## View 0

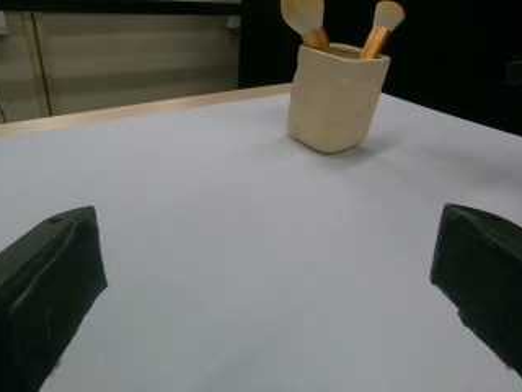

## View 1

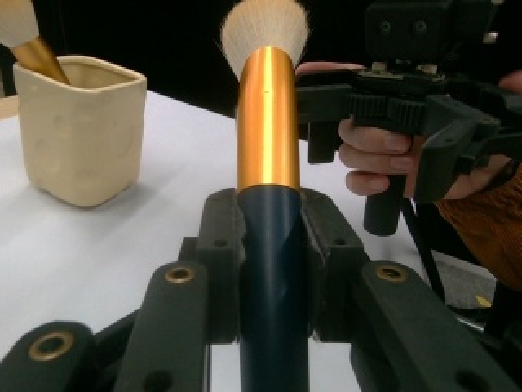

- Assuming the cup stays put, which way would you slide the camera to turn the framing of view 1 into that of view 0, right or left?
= left
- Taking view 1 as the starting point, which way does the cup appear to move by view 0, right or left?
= right
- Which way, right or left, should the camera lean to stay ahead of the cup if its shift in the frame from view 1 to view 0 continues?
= right
